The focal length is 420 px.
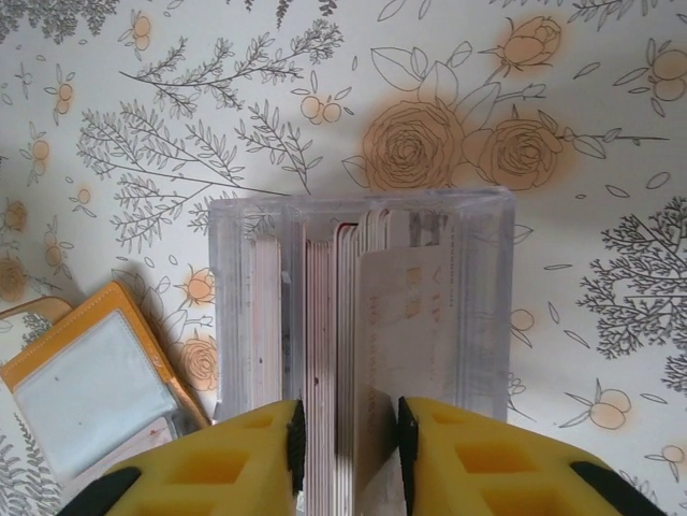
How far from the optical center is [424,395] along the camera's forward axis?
0.373ft

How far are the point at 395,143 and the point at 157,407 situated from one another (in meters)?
0.17

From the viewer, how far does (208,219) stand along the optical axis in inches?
7.91

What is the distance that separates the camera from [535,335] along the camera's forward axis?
15.6 centimetres

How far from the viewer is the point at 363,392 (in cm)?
9.3

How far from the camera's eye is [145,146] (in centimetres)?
21.3

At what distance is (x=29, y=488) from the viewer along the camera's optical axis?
0.849 feet

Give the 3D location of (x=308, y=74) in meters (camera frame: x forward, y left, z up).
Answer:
(0.180, 0.016, 0.079)

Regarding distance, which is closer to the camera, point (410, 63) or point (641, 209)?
point (641, 209)

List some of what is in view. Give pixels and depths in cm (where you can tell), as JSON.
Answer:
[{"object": "card holder", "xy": [98, 387], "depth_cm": 21.6}, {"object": "clear slotted stand", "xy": [483, 300]}]

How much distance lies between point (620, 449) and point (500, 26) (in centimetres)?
15.9

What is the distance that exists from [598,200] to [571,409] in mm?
76

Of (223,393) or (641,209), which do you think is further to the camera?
(223,393)

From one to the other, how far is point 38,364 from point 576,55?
29.4 centimetres

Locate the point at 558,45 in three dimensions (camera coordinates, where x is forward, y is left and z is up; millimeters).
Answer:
(148, -75, 75)

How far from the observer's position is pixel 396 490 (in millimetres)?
104

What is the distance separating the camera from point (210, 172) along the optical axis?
200 mm

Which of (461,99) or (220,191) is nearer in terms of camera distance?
(461,99)
